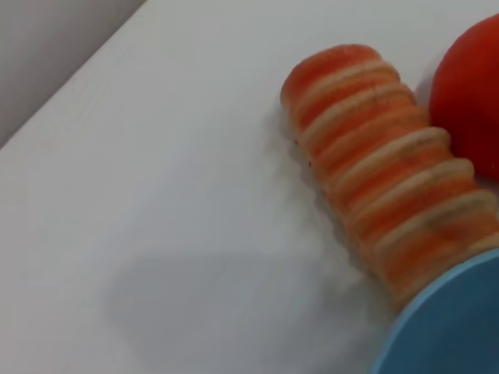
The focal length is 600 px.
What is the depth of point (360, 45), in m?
0.292
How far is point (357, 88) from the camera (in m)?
0.274
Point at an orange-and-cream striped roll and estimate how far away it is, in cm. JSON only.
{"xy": [392, 190], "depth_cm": 25.2}
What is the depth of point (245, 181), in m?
0.302
